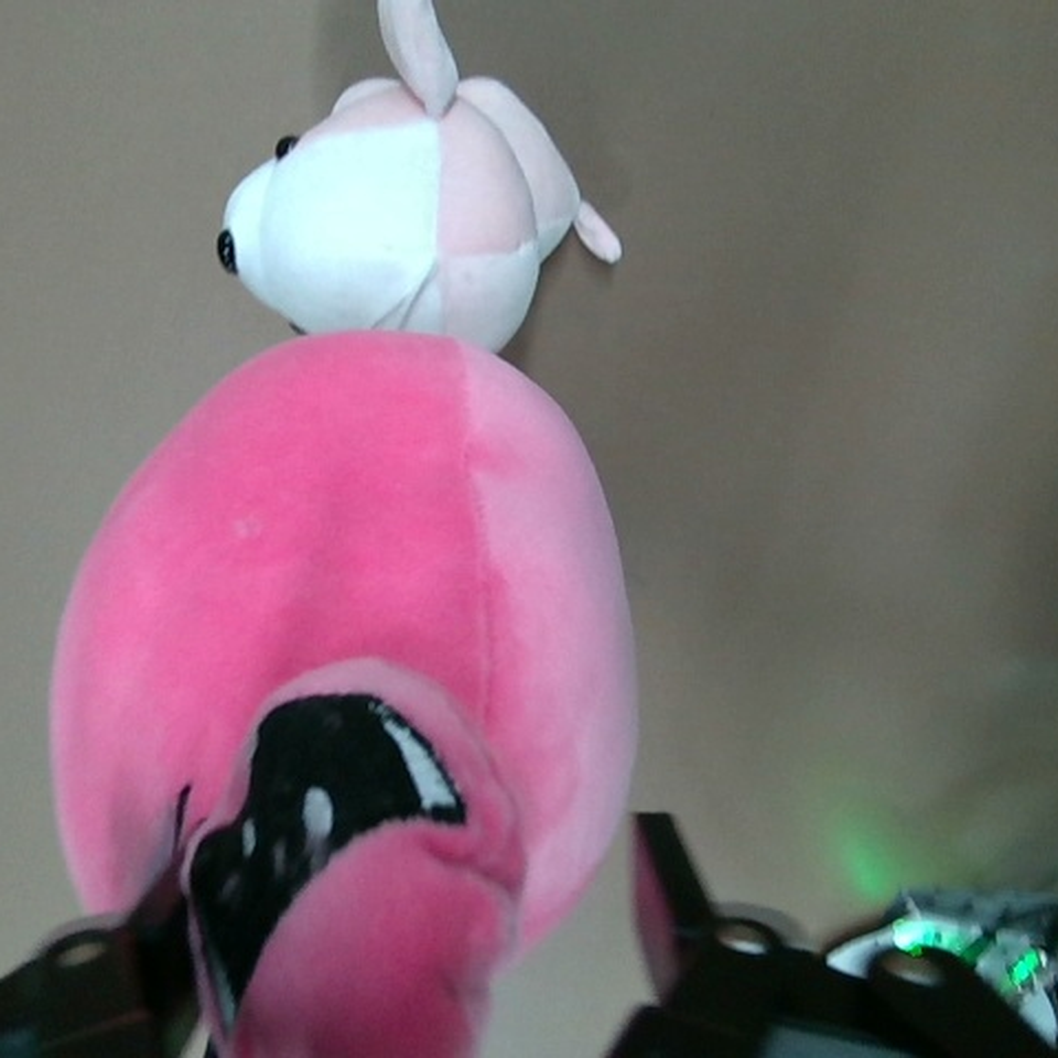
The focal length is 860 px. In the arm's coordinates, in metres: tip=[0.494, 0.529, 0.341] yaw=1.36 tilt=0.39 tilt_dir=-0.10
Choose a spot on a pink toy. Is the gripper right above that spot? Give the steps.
Pink toy: pixel (344, 684)
Going straight down, the gripper lands at: (437, 341)
Gap right in the picture ≈ -0.012 m
Gap up in the picture ≈ 0.051 m (as if seen from straight overhead; perspective puts the point's pixel below the landing spot)
Picture right, in the arm's axes = (cos(yaw), sin(yaw)) = (cos(1.36), sin(1.36)) = (0.209, 0.978)
Picture up, in the arm's axes = (-sin(yaw), cos(yaw)) = (-0.978, 0.209)
Move = gap right · picture right + gap up · picture up = -0.012 · (0.209, 0.978) + 0.051 · (-0.978, 0.209) = (-0.052, -0.001) m
Target = tip + move = (0.494, 0.529) + (-0.052, -0.001) = (0.442, 0.528) m
Distance to move = √((-0.052)² + (-0.001)²) = 0.052 m
Lined up (within 0.02 m)? 0.052 ≥ 0.02, so no
